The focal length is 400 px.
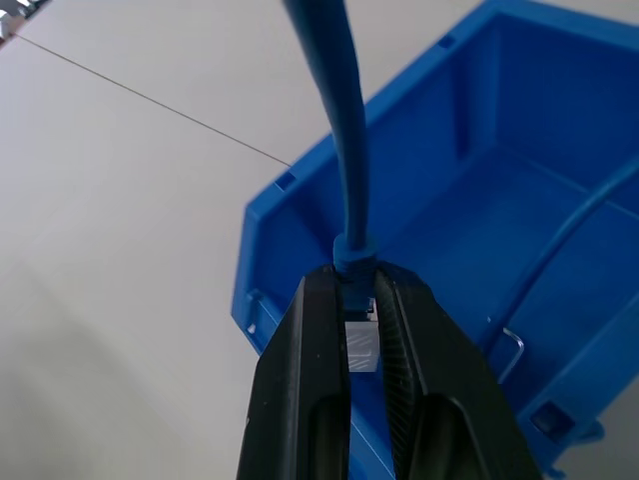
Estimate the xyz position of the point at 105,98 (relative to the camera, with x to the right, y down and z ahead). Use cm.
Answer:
(-22.0, -14.8, 40.6)

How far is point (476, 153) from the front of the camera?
0.705 ft

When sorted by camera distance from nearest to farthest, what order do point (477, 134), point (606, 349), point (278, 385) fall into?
point (278, 385) → point (606, 349) → point (477, 134)

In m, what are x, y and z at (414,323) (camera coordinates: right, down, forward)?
(0.017, 0.014, 0.069)

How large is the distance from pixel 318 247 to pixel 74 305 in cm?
20.4

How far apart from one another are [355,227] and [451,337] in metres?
0.029

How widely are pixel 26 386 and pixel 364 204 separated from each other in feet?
0.934

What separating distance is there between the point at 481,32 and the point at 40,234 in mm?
357

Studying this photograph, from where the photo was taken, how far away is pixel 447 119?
185 mm

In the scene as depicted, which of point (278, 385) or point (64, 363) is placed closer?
point (278, 385)

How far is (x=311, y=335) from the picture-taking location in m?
0.067

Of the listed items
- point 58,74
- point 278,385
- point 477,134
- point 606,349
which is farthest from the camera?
point 58,74

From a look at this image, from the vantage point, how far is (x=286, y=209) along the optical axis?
0.156 meters

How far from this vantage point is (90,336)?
0.259 meters

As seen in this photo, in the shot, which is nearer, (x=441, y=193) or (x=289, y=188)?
(x=289, y=188)

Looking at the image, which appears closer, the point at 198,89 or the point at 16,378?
the point at 16,378

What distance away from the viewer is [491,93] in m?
0.190

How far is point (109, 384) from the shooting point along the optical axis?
23.6cm

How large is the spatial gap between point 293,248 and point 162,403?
12.7 cm

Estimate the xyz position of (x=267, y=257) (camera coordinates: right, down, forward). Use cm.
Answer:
(-2.0, 0.7, 16.2)

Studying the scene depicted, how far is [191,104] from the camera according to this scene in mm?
353

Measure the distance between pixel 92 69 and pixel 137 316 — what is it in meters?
0.343

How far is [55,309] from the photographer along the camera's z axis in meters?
0.282
